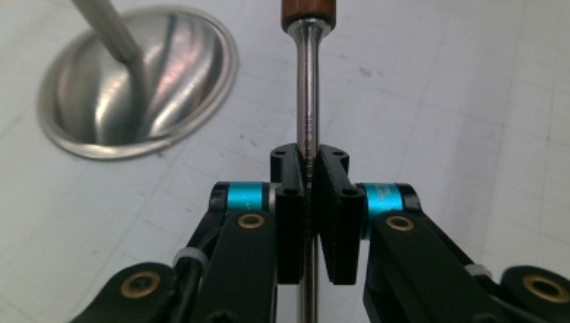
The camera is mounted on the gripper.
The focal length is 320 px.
From the lens, the thin steel shank at 306,91 is about 11.6 centimetres away.
The picture puts the spot at 32,63 at a depth of 24.6 centimetres.
Measured point to point, the spot at 331,47 and the spot at 168,146 are 13.5 centimetres apart.
From the lens, the spot at 491,167 is about 18.1 centimetres away.
The z-distance from the camera to the spot at 168,146 is 20.1 centimetres.
